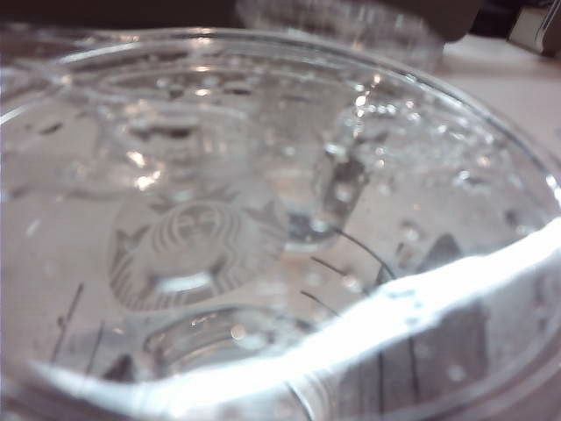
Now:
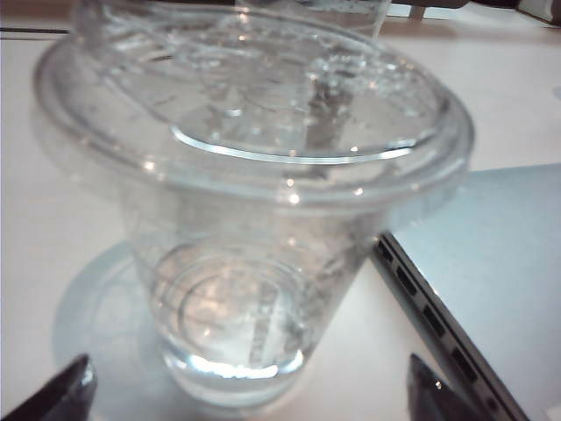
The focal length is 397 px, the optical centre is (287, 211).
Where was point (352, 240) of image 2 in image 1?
hidden
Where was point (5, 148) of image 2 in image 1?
out of view
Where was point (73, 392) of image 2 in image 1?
on the gripper
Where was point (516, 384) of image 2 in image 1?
out of view
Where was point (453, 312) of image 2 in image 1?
out of view
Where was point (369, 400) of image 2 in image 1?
out of view
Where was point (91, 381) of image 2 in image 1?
on the gripper
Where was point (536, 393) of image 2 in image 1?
out of view
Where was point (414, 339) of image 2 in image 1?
out of view
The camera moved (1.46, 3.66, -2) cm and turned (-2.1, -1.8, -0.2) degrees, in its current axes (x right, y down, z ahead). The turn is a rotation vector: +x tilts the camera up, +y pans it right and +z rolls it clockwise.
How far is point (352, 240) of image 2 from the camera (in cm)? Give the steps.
In image 1: hidden, so can't triangulate
Depth by eye ≈ 21.5 cm
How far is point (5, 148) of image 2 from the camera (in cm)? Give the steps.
In image 1: out of view, so can't triangulate
Depth by eye ≈ 24.0 cm
